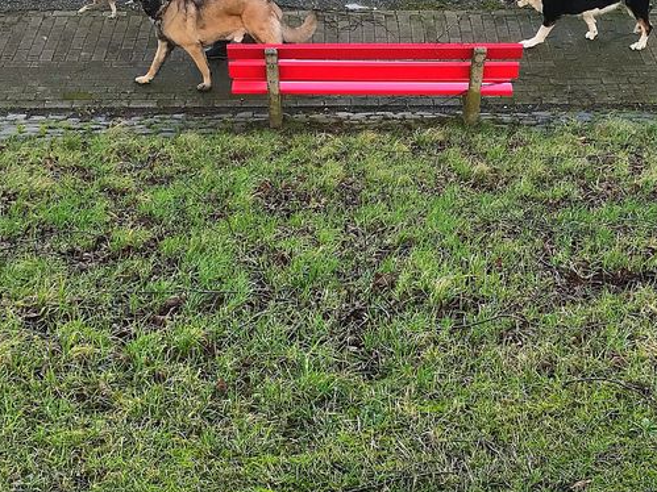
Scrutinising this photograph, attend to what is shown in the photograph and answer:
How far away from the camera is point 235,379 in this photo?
4557 mm

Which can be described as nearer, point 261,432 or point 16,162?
point 261,432

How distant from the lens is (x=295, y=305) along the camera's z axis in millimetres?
5085

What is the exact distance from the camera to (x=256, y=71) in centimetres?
759

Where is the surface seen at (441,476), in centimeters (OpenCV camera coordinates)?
(54, 110, 391)

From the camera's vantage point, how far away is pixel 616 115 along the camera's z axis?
788cm

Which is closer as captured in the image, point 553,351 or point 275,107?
point 553,351

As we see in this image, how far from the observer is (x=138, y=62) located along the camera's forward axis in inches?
351

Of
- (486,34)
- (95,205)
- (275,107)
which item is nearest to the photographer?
(95,205)

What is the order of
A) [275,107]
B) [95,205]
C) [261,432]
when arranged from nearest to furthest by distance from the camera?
[261,432]
[95,205]
[275,107]

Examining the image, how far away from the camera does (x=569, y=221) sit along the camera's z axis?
586 cm

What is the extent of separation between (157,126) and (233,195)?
187 centimetres

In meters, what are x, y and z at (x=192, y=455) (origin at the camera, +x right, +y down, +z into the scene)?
(-0.65, 1.02, 4.10)

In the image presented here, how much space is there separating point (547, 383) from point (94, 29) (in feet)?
23.0

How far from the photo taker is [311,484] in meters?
3.92

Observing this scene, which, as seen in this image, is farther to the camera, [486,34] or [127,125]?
[486,34]

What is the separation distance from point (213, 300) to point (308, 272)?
2.02 feet

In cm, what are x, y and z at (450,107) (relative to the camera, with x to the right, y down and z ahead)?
(120, -135, 820)

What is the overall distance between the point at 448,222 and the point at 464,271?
63 centimetres

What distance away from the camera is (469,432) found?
4143 mm

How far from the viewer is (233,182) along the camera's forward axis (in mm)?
6491

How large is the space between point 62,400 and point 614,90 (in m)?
6.21

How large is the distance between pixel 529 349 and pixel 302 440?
1402mm
